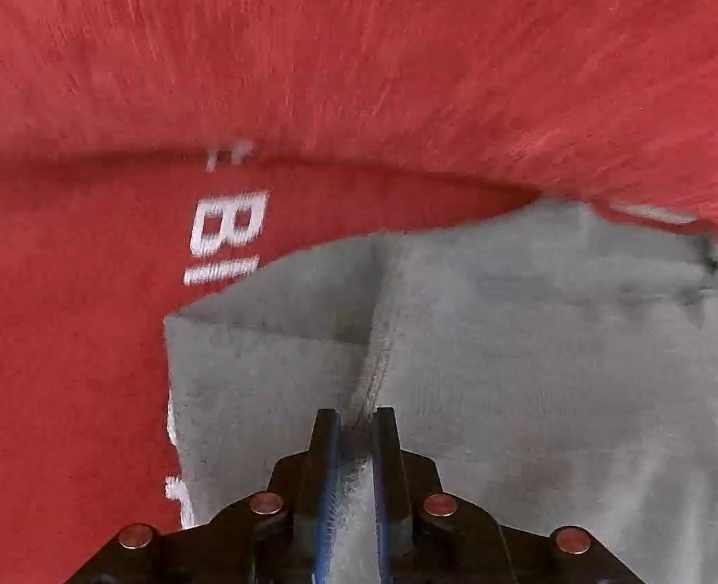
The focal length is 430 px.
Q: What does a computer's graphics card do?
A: It processes and renders images for display on a screen.
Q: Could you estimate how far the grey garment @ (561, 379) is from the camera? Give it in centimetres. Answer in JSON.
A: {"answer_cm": 16.3}
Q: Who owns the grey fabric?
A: I can't tell from the photo who owns it.
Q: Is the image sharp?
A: No, it's somewhat soft and grainy.
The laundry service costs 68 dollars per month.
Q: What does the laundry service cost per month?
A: 68 dollars
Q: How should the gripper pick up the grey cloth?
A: Pinch a fold gently, then lift slowly.
